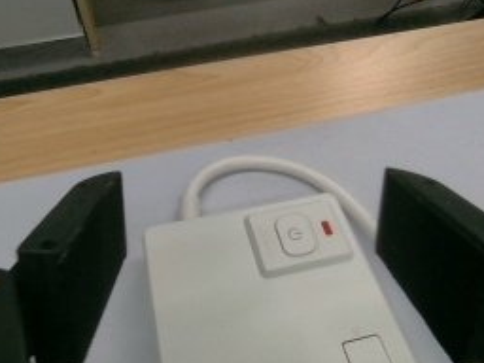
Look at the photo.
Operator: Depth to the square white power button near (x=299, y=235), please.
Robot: Approx. 16.7 cm.
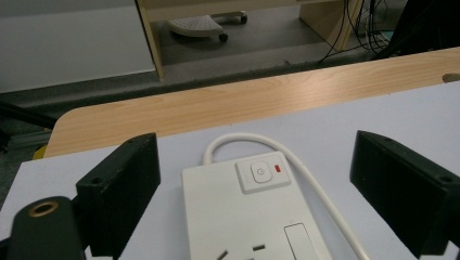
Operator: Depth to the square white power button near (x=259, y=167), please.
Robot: Approx. 18.6 cm.
